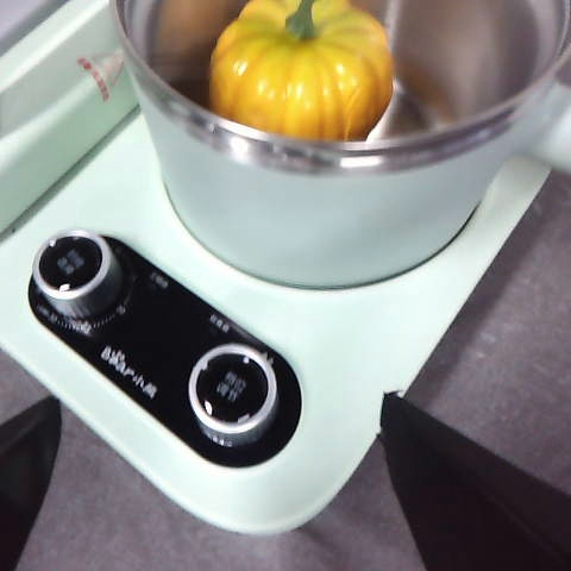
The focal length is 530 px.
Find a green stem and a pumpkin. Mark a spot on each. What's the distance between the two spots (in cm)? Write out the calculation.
Green stem: at (300, 24), depth ≈ 21.8 cm
Pumpkin: at (300, 68), depth ≈ 21.2 cm
Difference across the image ≈ 2.0 cm
Depth difference = 21.8 - 21.2 = 0.6 cm
Total distance = √(difference across the image² + depth difference²) = √(2.0² + 0.6²) = 2.1 cm
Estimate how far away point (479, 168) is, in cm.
17.6
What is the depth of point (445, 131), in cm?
15.2
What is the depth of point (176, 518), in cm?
24.8
